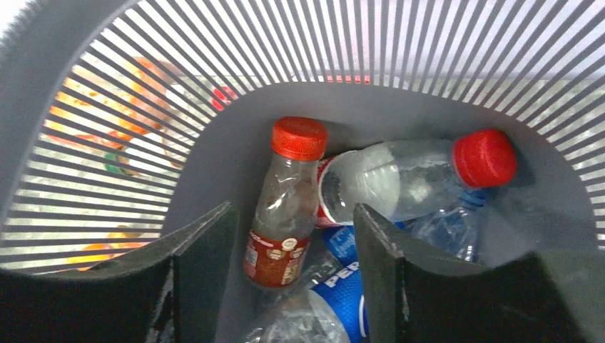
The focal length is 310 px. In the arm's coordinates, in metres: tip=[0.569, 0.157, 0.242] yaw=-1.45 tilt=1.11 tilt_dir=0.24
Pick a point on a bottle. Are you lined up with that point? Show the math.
Bottle: pixel (286, 207)
Spot straight below the gripper: (334, 223)
Offset right in the picture ≈ -0.030 m
Offset up in the picture ≈ 0.010 m
Picture right, in the arm's axes = (cos(yaw), sin(yaw)) = (cos(-1.45), sin(-1.45)) = (0.121, -0.993)
Picture up, in the arm's axes = (-sin(yaw), cos(yaw)) = (0.993, 0.121)
Move = offset right * picture right + offset up * picture up = -0.030 * (0.121, -0.993) + 0.010 * (0.993, 0.121) = (0.006, 0.031) m
New position = tip + move = (0.569, 0.157) + (0.006, 0.031) = (0.575, 0.188) m
Length of the move = sqrt(0.006^2 + 0.031^2) = 0.032 m
Lined up (within 0.02 m)? 0.032 >= 0.02, so no
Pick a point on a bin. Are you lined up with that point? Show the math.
Bin: pixel (473, 66)
Spot straight below the gripper: (334, 223)
Offset right in the picture ≈ 0.083 m
Offset up in the picture ≈ 0.060 m
Picture right, in the arm's axes = (cos(yaw), sin(yaw)) = (cos(-1.45), sin(-1.45)) = (0.121, -0.993)
Picture up, in the arm's axes = (-sin(yaw), cos(yaw)) = (0.993, 0.121)
Move = offset right * picture right + offset up * picture up = 0.083 * (0.121, -0.993) + 0.060 * (0.993, 0.121) = (0.070, -0.075) m
New position = tip + move = (0.569, 0.157) + (0.070, -0.075) = (0.639, 0.082) m
Length of the move = sqrt(0.070^2 + (-0.075)^2) = 0.103 m
Lined up (within 0.02 m)? 0.103 >= 0.02, so no
